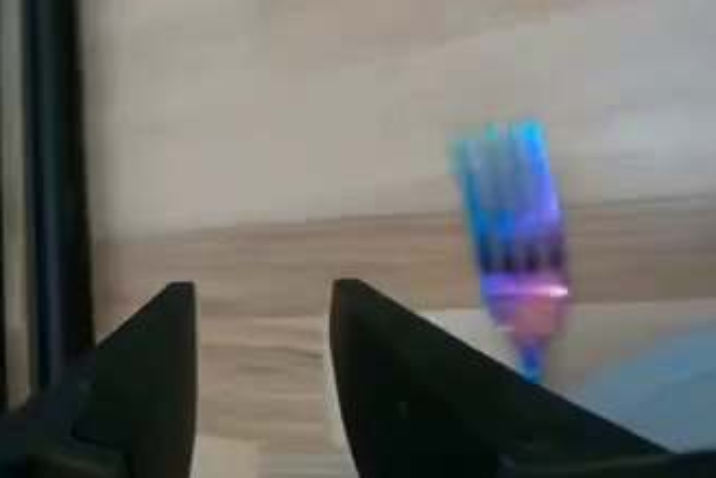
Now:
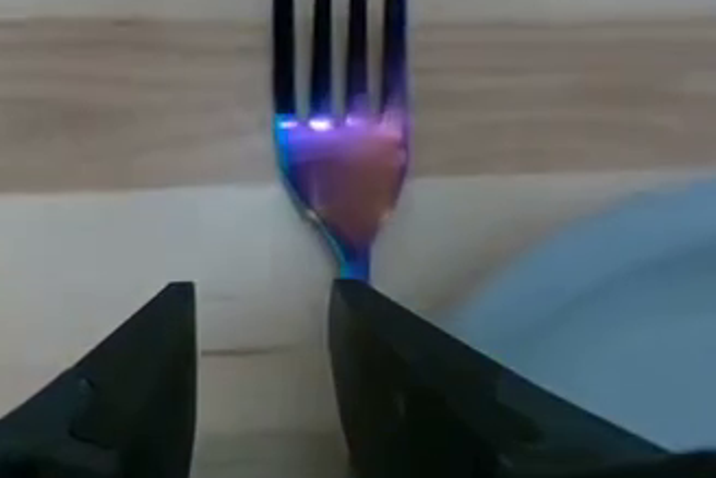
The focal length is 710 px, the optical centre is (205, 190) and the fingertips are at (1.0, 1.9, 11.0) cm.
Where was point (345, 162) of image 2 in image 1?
[520, 294]
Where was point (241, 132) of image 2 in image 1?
[462, 276]
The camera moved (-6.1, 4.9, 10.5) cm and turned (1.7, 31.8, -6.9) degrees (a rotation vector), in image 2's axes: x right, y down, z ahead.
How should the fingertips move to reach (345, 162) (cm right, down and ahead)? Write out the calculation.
Match in image 1: (520, 294)
Lens distortion: small
Without the rotation = (520, 294) rotated by (-1.7, -31.8, 6.9) degrees = (93, 319)
Shift in x = 93 - 345 = -252 px
Pixels from centre = 93 - 205 = -112 px
Depth = (focal length * move right - pixels from centre * move ahead) / shift = (710 * (-6.1) - (-112) * 10.5) / (-252) = (-4331 - (-1176)) / (-252) = -3155 / (-252) = 12.5 cm
Right of the camera = (x - centre x) * depth / focal length = (345 - 205) * 12.5 / 710 = 2.5 cm
Down from the camera = (y - centre y) * depth / focal length = (162 - 190) * 12.5 / 710 = -0.5 cm
Offset = (right, down, depth) - fingertips = (2.5, -0.5, 12.5) - (1.0, 1.9, 11.0) = (1.5, -2.4, 1.5) cm
Between the fingers? no
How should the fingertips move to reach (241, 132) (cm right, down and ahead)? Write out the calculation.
Match in image 1: (462, 276)
Lens distortion: small
Without the rotation = (462, 276) rotated by (-1.7, -31.8, 6.9) degrees = (43, 300)
Shift in x = 43 - 241 = -198 px
Pixels from centre = 43 - 205 = -162 px
Depth = (focal length * move right - pixels from centre * move ahead) / shift = (710 * (-6.1) - (-162) * 10.5) / (-198) = (-4331 - (-1701)) / (-198) = -2630 / (-198) = 13.3 cm
Right of the camera = (x - centre x) * depth / focal length = (241 - 205) * 13.3 / 710 = 0.7 cm
Down from the camera = (y - centre y) * depth / focal length = (132 - 190) * 13.3 / 710 = -1.1 cm
Offset = (right, down, depth) - fingertips = (0.7, -1.1, 13.3) - (1.0, 1.9, 11.0) = (-0.3, -3.0, 2.3) cm
Between the fingers? no
